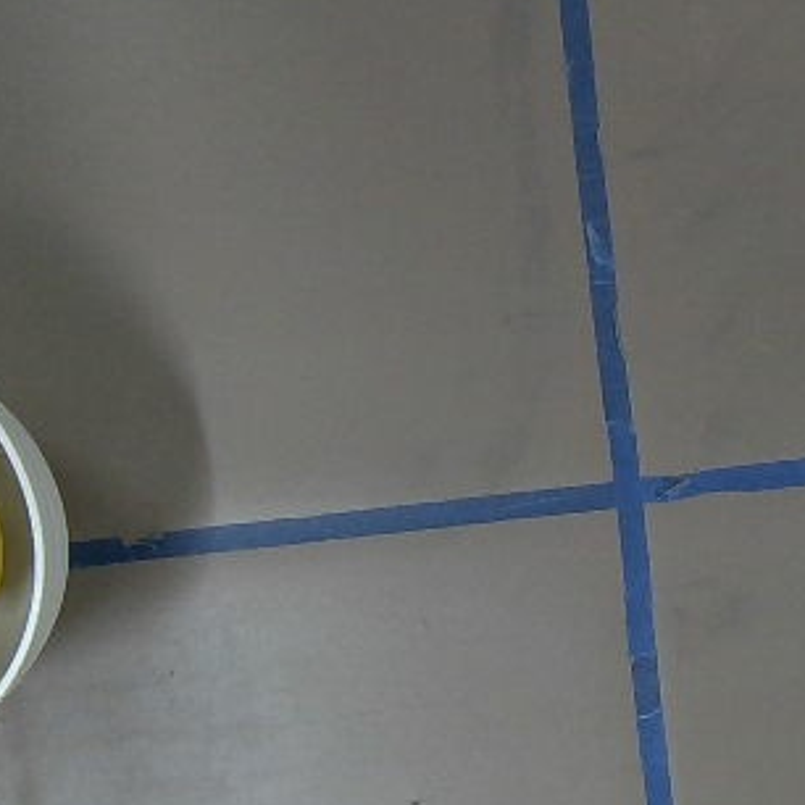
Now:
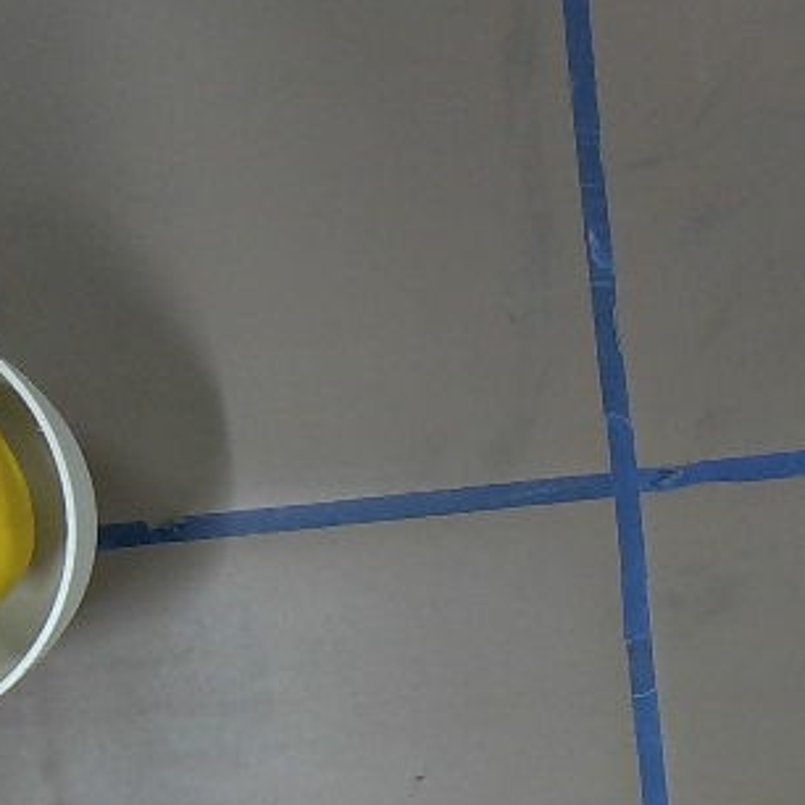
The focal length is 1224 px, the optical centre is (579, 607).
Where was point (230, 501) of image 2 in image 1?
[210, 515]
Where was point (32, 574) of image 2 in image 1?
[2, 597]
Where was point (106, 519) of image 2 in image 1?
[78, 536]
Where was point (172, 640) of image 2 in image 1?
[152, 663]
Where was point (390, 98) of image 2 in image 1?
[373, 84]
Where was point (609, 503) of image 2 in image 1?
[611, 514]
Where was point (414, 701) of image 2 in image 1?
[408, 724]
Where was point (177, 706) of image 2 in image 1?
[159, 731]
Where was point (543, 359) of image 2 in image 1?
[539, 362]
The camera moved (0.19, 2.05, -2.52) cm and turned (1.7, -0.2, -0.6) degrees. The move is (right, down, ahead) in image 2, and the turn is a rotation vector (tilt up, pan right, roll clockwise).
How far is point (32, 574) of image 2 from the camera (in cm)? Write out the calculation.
Same point in image 1: (2, 597)
Lens distortion: small
Without the rotation = (2, 597) rotated by (-1.7, 0.2, 0.6) degrees = (7, 627)
Parallax in y = 627 - 574 = 53 px
Pixels from centre = 627 - 607 = 20 px
Depth = (focal length × move down - pixels from centre × move ahead) / parallax = (1224 × 2.05 - 20 × (-2.52)) / 53 = (2509.2 - (-50.4)) / 53 = 2559.6 / 53 = 48.3 cm
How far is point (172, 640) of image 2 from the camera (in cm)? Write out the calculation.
Same point in image 1: (152, 663)
Lens distortion: small
Without the rotation = (152, 663) rotated by (-1.7, 0.2, 0.6) degrees = (155, 695)
Parallax in y = 695 - 640 = 55 px
Pixels from centre = 695 - 607 = 88 px
Depth = (focal length × move down - pixels from centre × move ahead) / parallax = (1224 × 2.05 - 88 × (-2.52)) / 55 = (2509.2 - (-221.76)) / 55 = 2730.96 / 55 = 49.7 cm
